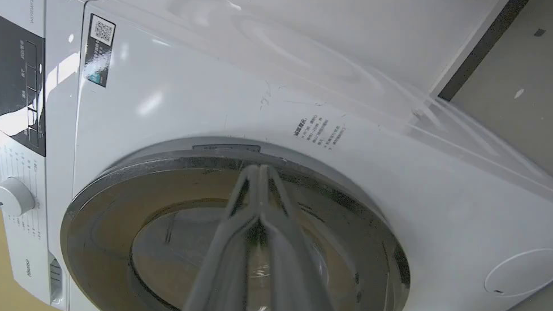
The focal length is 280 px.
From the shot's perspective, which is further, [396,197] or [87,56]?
[396,197]

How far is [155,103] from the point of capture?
281mm

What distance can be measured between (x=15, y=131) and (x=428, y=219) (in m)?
0.543

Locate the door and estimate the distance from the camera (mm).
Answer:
(120, 229), 364 mm

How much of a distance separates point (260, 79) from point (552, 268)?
514mm

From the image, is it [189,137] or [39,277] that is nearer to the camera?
[189,137]

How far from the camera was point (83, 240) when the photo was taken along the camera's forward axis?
0.357 metres

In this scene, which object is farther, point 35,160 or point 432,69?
point 432,69

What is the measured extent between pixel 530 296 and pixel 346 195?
0.431m

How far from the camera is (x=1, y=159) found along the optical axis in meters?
0.356

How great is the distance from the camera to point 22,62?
0.275 metres

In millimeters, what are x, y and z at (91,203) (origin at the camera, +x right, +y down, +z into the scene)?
(-223, 58, 315)

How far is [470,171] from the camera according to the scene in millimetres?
328

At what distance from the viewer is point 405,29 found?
70.0 cm

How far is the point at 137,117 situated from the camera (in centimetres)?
29.1

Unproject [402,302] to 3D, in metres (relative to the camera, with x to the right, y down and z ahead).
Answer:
(0.173, 0.201, 0.386)

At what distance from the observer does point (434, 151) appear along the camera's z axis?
31.3cm

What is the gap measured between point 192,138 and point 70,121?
0.491 feet
